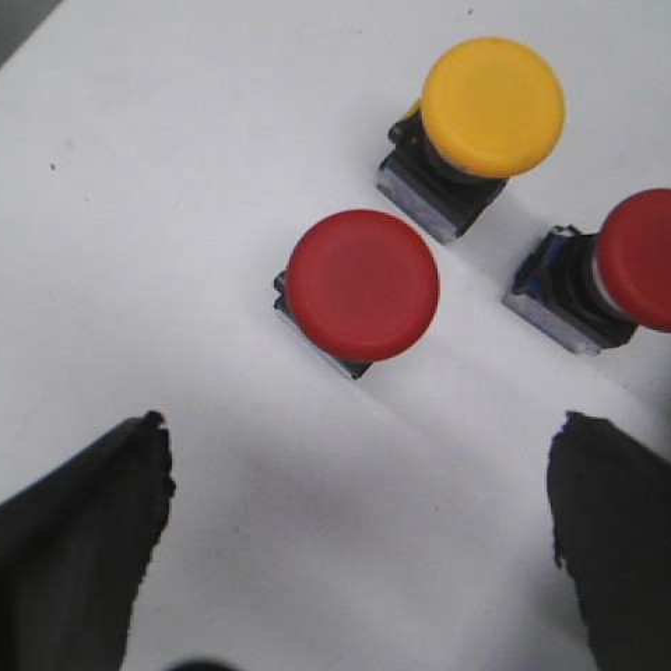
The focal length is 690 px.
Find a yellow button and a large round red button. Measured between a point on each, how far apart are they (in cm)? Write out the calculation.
Yellow button: at (494, 98), depth ≈ 18.0 cm
Large round red button: at (359, 278), depth ≈ 16.8 cm
Offset in the image plane ≈ 5.9 cm
Depth offset = 18.0 − 16.8 = 1.2 cm
Straight-line distance = √(offset in the image plane² + depth offset²) = √(5.9² + 1.2²) = 6.0 cm
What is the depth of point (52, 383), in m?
0.227
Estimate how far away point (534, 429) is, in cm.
24.7
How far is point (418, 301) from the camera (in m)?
0.169
